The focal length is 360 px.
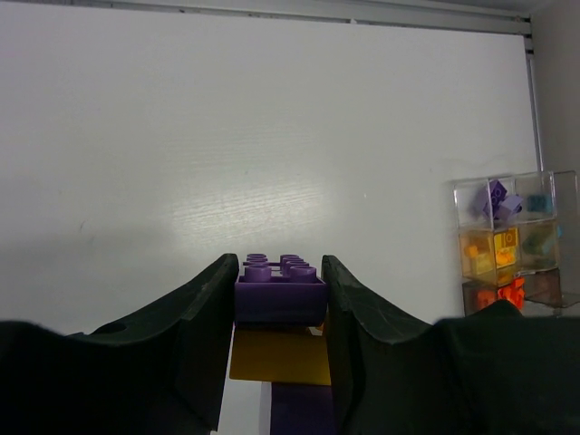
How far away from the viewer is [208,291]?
10.0 cm

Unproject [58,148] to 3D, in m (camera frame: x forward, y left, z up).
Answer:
(0.338, 0.226, 0.072)

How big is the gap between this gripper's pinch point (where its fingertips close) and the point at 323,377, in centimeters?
4.9

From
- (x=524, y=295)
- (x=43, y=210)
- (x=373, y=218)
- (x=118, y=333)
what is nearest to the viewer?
(x=118, y=333)

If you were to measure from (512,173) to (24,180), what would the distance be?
71.0 centimetres

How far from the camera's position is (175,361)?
6.9 cm

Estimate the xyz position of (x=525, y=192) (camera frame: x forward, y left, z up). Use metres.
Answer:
(0.612, -0.407, 0.052)

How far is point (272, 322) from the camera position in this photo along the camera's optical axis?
12.0cm

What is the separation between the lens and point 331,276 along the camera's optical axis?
4.64 inches

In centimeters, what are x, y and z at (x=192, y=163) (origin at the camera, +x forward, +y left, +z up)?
(39.2, 11.1, 6.5)

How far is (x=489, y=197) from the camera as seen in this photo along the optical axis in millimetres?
556

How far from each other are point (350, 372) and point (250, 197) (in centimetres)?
36.1

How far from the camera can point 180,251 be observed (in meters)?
0.387

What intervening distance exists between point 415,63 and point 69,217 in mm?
502

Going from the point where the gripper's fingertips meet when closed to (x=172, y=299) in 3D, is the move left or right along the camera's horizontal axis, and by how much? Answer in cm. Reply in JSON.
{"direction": "left", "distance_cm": 2.6}

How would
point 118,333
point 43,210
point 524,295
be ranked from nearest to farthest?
point 118,333 < point 43,210 < point 524,295

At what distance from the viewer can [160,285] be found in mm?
378

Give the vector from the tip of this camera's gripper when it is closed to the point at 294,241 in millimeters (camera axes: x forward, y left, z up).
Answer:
(296, -9, -8)

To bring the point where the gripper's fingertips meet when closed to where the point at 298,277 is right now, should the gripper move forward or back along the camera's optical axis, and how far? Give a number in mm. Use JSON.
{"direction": "back", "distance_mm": 23}

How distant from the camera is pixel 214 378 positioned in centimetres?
10.1

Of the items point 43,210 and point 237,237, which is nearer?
point 43,210

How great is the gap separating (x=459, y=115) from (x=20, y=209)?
0.599 m

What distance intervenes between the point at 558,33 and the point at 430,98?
35.7 centimetres

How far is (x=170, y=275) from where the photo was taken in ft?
1.255

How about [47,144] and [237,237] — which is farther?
[237,237]

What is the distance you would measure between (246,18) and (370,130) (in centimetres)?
21.4
